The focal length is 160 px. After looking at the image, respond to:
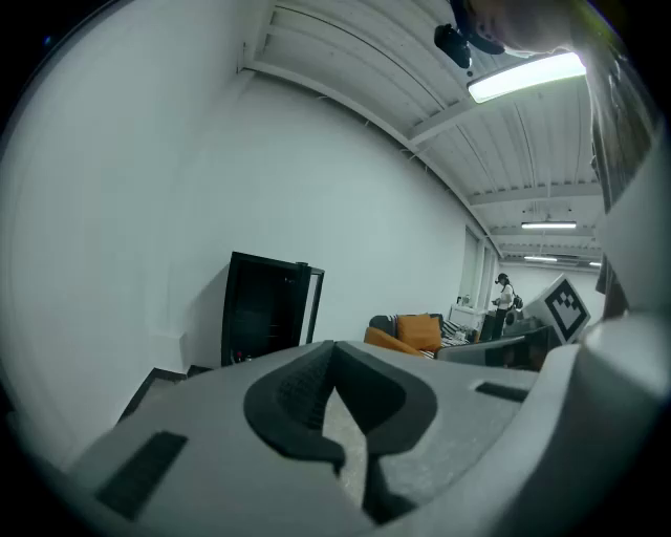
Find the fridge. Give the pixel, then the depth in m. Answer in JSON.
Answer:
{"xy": [264, 309], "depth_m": 1.013}

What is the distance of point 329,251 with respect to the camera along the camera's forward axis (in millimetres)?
1336

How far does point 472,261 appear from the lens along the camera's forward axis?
3.361 m

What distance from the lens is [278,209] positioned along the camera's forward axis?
112.0 centimetres

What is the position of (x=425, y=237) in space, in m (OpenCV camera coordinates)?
(1.206, -0.396, 1.958)

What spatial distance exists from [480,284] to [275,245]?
504.3 cm

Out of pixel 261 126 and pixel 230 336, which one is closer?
pixel 230 336

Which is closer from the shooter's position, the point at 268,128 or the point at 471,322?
the point at 268,128

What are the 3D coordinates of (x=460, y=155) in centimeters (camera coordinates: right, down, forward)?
(178.1, -158.9, 162.8)

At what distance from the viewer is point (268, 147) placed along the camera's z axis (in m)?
1.035

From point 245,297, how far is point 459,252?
3396mm

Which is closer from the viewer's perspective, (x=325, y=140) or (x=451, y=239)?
(x=325, y=140)

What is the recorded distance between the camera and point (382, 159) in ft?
5.111

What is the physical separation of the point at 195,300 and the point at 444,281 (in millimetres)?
3088

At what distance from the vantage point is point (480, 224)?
10.448ft

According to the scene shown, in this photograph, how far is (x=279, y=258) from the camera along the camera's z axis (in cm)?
114.9

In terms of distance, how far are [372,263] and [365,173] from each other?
0.929 metres

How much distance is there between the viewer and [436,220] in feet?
6.880
